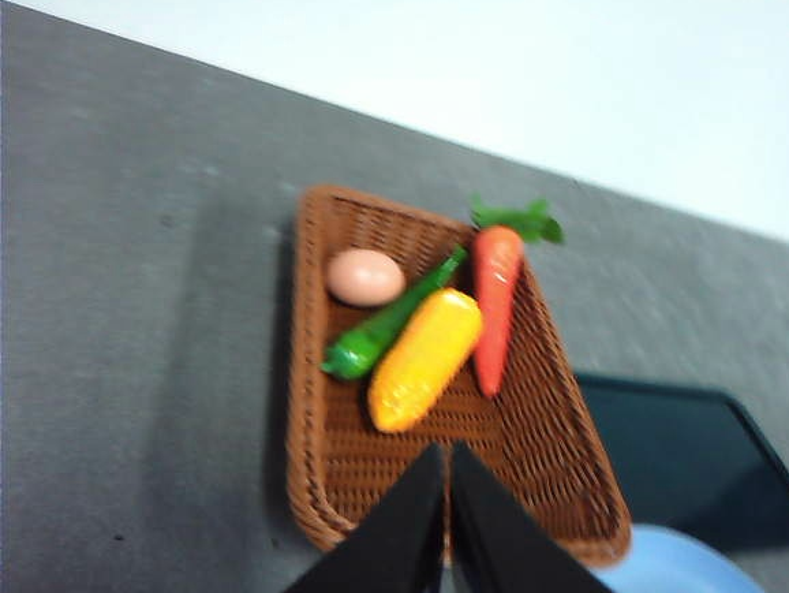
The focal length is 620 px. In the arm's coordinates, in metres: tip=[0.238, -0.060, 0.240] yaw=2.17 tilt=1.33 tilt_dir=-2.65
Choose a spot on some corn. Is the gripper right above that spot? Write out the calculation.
Corn: pixel (423, 357)
Spot straight below the gripper: below the picture
Gap right in the picture ≈ 0.046 m
Gap up in the picture ≈ 0.220 m
Picture right, in the arm's axes = (cos(yaw), sin(yaw)) = (cos(2.17), sin(2.17)) = (-0.564, 0.826)
Picture up, in the arm's axes = (-sin(yaw), cos(yaw)) = (-0.826, -0.564)
Move = gap right × picture right + gap up × picture up = 0.046 × (-0.564, 0.826) + 0.220 × (-0.826, -0.564) = (-0.208, -0.086) m
Goal = tip + move = (0.238, -0.060) + (-0.208, -0.086) = (0.030, -0.146) m
Distance to move = √((-0.208)² + (-0.086)²) = 0.225 m
Lined up (within 0.02 m)? 0.225 ≥ 0.02, so no
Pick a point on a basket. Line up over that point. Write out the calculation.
Basket: pixel (341, 495)
Spot straight below the gripper: below the picture
Gap right in the picture ≈ 0.019 m
Gap up in the picture ≈ 0.141 m
Picture right, in the arm's axes = (cos(yaw), sin(yaw)) = (cos(2.17), sin(2.17)) = (-0.564, 0.826)
Picture up, in the arm's axes = (-sin(yaw), cos(yaw)) = (-0.826, -0.564)
Move = gap right × picture right + gap up × picture up = 0.019 × (-0.564, 0.826) + 0.141 × (-0.826, -0.564) = (-0.127, -0.064) m
Goal = tip + move = (0.238, -0.060) + (-0.127, -0.064) = (0.111, -0.124) m
Distance to move = √((-0.127)² + (-0.064)²) = 0.142 m
Already lined up (within 0.02 m)? 0.142 ≥ 0.02, so no
